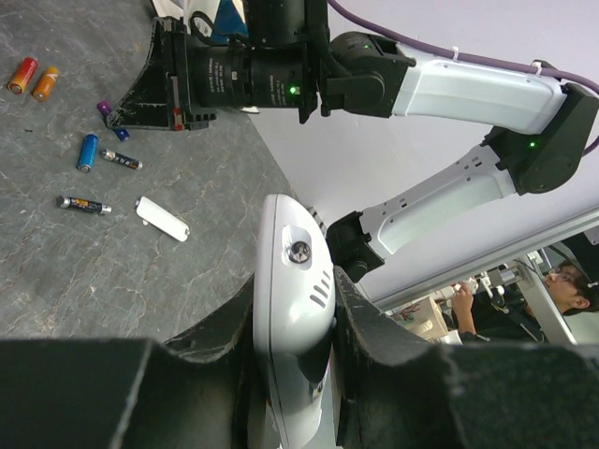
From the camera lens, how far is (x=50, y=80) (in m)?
0.326

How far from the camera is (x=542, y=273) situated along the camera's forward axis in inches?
42.19

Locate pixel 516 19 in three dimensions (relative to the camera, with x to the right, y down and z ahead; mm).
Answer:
(387, -378, 665)

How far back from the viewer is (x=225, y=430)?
66mm

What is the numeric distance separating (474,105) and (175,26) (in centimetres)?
29.5

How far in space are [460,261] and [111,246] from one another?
2.448 ft

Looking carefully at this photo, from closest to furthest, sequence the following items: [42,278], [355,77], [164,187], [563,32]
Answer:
[42,278] < [355,77] < [164,187] < [563,32]

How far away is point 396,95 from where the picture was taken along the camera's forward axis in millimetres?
344

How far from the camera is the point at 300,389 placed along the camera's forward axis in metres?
0.085

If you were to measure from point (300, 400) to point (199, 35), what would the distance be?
1.145ft

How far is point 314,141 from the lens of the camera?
80.5cm

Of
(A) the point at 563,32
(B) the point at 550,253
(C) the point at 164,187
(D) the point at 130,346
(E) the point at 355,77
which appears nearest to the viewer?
(D) the point at 130,346

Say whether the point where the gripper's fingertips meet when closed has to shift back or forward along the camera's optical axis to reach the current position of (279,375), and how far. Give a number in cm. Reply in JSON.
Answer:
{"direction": "back", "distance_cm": 6.9}

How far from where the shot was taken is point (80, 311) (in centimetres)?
26.6

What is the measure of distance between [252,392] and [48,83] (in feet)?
1.183

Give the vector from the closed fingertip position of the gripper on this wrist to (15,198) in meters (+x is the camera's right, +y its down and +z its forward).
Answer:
(-0.206, -0.039, 0.112)

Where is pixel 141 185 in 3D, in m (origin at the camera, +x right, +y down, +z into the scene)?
(-0.172, -0.042, 0.385)

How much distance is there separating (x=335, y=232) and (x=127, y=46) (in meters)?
0.380

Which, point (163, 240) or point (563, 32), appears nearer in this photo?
point (163, 240)

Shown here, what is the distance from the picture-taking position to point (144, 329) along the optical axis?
30.7cm

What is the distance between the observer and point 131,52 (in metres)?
0.487

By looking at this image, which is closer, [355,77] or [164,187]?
[355,77]

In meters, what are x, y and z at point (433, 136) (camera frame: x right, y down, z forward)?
(0.267, -0.186, 0.762)

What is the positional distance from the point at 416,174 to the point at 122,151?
599 millimetres

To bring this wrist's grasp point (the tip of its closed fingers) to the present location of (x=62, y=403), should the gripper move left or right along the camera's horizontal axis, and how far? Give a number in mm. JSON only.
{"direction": "left", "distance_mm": 18}

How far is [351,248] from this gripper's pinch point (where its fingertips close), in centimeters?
36.3
